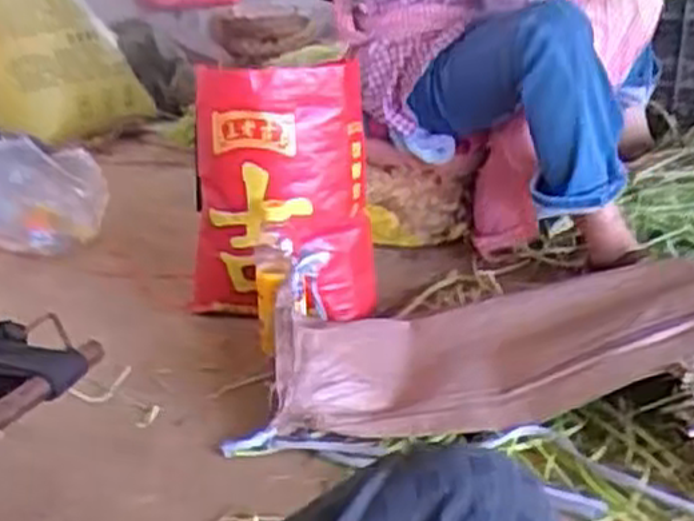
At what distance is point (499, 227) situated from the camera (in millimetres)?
1712

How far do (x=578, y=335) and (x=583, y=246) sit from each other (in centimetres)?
42.5

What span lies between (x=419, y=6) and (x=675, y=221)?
1.789ft

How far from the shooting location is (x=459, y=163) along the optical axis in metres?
1.775

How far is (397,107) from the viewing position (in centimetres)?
166.3

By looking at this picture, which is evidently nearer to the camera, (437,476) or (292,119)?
(437,476)

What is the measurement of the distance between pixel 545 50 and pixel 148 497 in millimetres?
808

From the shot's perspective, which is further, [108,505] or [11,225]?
[11,225]

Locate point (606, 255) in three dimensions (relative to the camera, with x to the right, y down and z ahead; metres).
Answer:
(0.433, -0.005, 1.672)

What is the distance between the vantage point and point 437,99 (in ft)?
5.319

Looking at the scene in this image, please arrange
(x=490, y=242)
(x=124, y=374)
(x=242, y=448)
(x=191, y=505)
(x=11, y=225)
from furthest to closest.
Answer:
1. (x=11, y=225)
2. (x=490, y=242)
3. (x=124, y=374)
4. (x=242, y=448)
5. (x=191, y=505)

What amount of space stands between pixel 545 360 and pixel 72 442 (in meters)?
0.603

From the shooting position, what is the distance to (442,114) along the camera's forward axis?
1655mm

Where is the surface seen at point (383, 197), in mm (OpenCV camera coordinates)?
(66, -114, 1829)

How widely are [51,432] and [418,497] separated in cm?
93.1

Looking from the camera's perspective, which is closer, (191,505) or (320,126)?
(191,505)

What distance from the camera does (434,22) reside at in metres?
1.680

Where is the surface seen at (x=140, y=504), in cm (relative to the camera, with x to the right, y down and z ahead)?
(-22.9, 27.1, 106.9)

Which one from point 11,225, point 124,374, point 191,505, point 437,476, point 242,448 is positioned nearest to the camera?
point 437,476

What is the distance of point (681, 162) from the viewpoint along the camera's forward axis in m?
1.803

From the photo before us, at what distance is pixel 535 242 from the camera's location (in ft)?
5.461

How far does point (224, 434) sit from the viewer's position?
1.207m

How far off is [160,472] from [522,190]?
901mm
